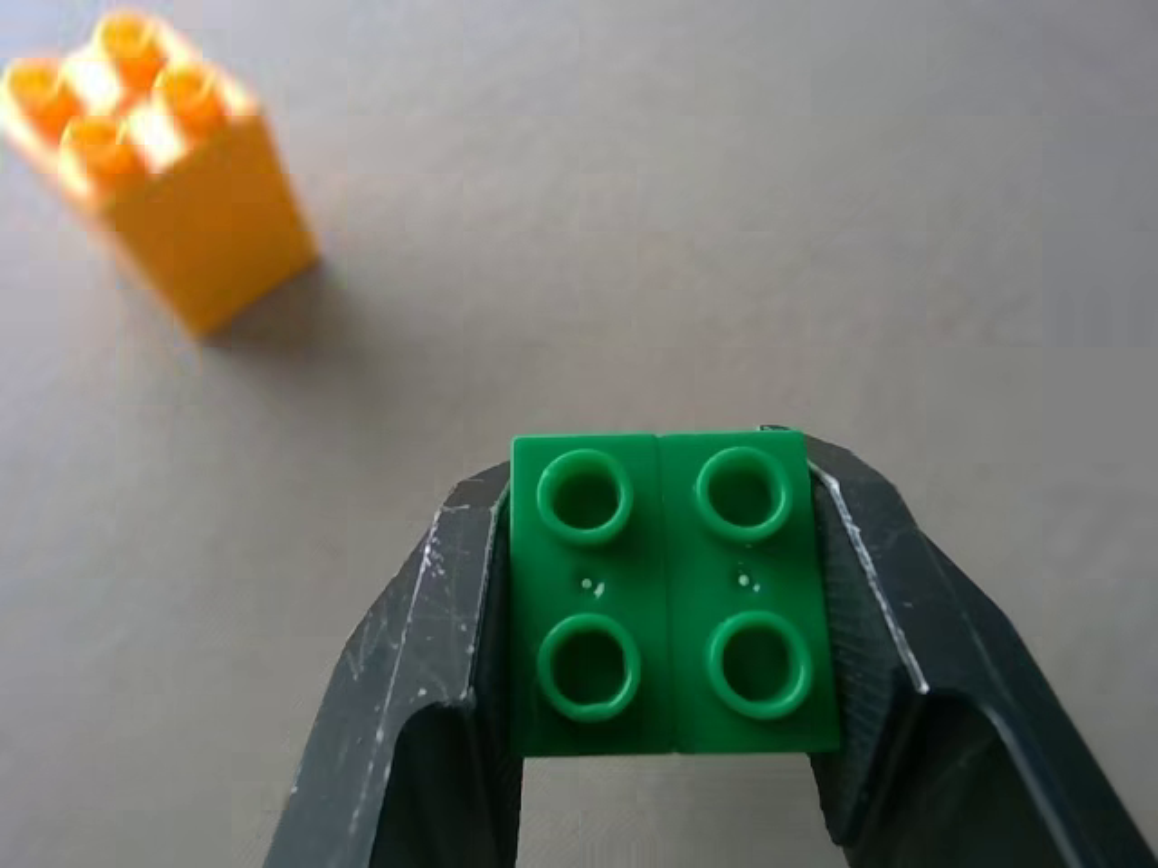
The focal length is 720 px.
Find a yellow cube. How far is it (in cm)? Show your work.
Location: (154, 143)
Edge pixels: (95, 225), (242, 88)
Size in pixels = √((242 − 95)² + (225 − 88)²) = 201 px
Actual size ≈ 3.5 cm
Distance = focal length × actual size ÷ size in pixels = 720 × 3.5 ÷ 201 = 12.5 cm
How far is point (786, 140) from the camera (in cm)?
17.4
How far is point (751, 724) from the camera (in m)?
0.07
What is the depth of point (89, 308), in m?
0.15
